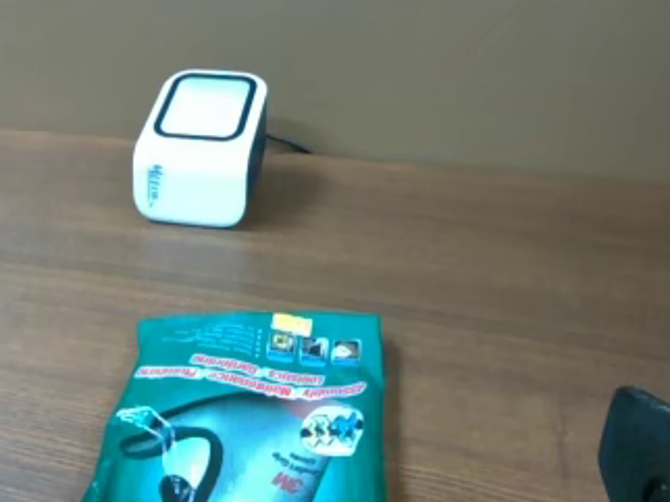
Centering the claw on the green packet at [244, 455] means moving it 15 mm left and 168 mm down.
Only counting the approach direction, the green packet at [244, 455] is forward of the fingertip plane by 148 mm.
